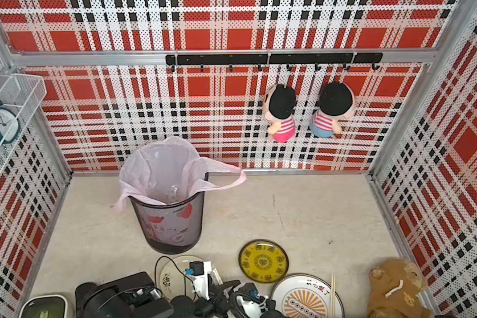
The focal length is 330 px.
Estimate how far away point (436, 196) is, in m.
0.958
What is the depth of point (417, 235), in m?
1.042
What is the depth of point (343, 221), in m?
1.098
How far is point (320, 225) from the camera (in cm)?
108.7
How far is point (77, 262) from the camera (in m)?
0.999
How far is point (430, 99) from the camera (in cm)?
98.5
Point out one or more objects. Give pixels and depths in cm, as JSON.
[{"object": "pink plastic bin liner", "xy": [171, 170], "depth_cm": 98.7}, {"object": "doll with striped blue shirt", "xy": [336, 103], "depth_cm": 93.9}, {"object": "doll with pink shirt", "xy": [280, 101], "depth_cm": 96.2}, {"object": "black mesh trash bin", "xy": [169, 228], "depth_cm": 89.1}]
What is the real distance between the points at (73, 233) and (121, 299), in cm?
62.4
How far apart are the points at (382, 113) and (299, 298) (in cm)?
67.4
